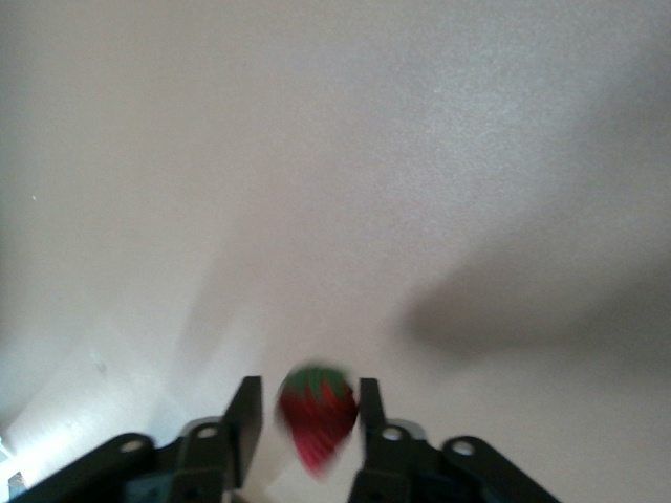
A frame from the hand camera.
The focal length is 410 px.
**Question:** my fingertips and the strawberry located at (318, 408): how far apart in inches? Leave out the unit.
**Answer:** 0.8

